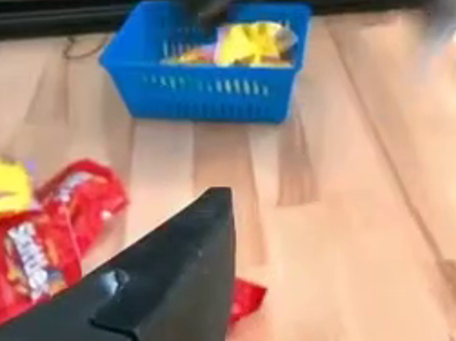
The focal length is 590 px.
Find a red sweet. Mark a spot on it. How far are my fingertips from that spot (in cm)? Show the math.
Where the fingertips would meet: pixel (369, 218), depth ≈ 10.9 cm
Red sweet: pixel (82, 196), depth ≈ 38.0 cm
Forward = object depth − fingertip depth = 38.0 − 10.9 = 27.1 cm
Right of the fingertips ≈ -15.8 cm
Down from the fingertips ≈ 3.2 cm
Straight-line distance = √(forward² + right² + down²) = √(27.1² + (-15.8)² + 3.2²) = 31.5 cm
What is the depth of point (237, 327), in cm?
32.0
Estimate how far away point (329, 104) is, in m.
0.497
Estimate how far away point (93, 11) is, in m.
0.605
